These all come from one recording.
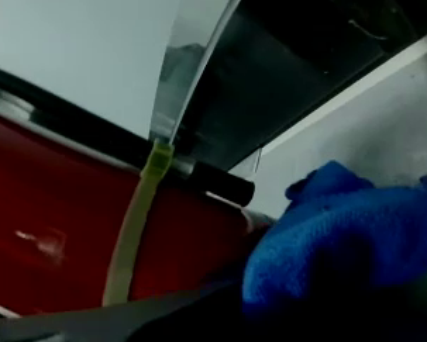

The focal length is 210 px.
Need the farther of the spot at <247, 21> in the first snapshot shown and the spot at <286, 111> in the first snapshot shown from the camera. The more distant is the spot at <286, 111> in the first snapshot shown.
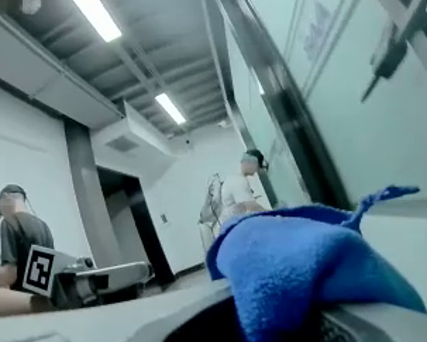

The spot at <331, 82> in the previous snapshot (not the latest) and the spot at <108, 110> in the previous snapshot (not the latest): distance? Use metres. It's about 0.471 meters.
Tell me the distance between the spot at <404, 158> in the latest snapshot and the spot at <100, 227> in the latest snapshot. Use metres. I'd say 3.477 meters.
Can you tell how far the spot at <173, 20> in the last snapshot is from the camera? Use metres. I'd estimate 2.446 meters.
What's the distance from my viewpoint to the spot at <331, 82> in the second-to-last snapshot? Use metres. I'd estimate 0.216 meters.
